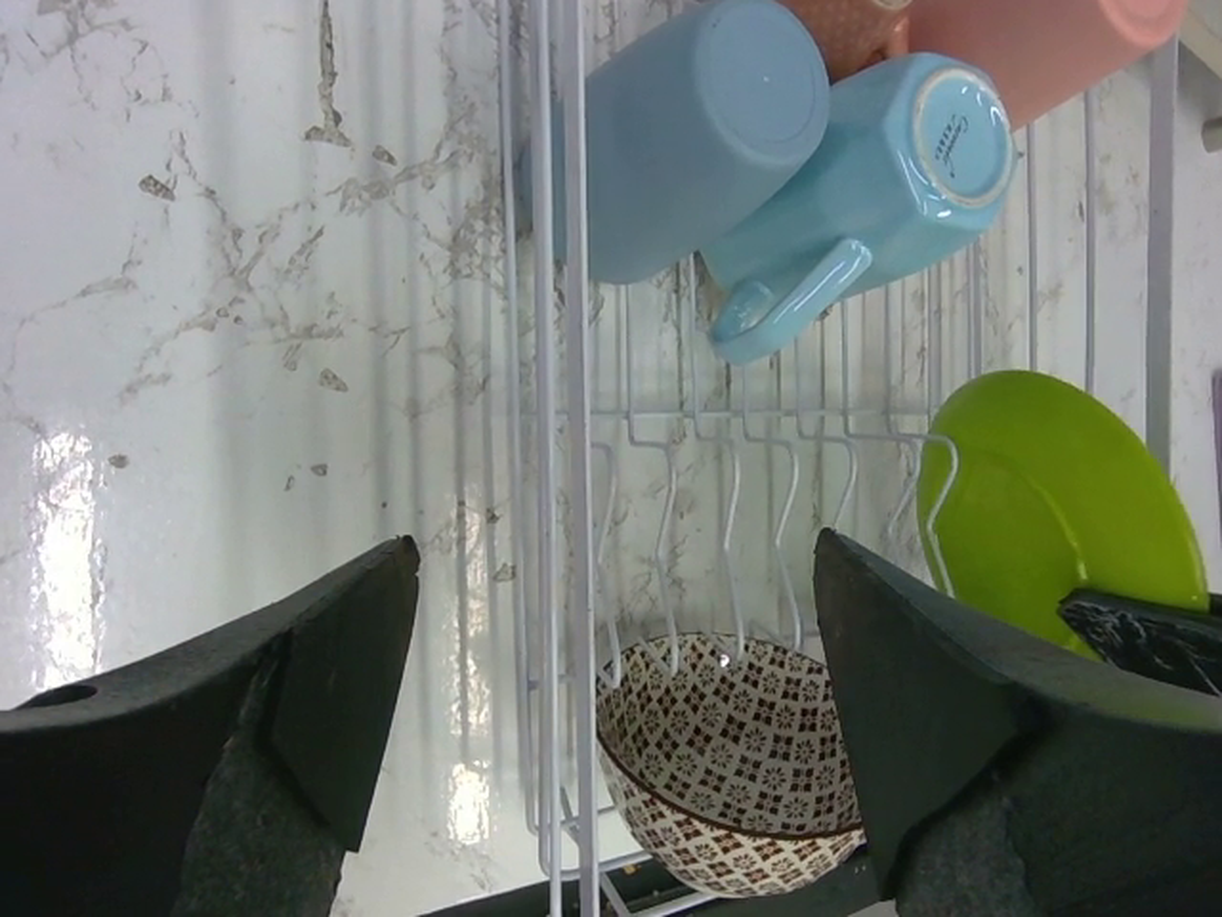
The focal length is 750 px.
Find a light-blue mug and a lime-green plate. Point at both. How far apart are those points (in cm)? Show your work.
Light-blue mug: at (905, 180), depth ≈ 24.3 cm
Lime-green plate: at (1062, 505), depth ≈ 27.8 cm
Difference across the image ≈ 13.0 cm
Depth difference = 27.8 − 24.3 = 3.5 cm
Distance = √(difference across the image² + depth difference²) = √(13.0² + 3.5²) = 13.5 cm
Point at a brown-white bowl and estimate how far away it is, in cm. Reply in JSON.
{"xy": [722, 755], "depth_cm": 32.4}
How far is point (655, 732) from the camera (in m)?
0.318
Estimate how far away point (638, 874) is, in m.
0.350
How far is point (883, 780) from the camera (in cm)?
10.9
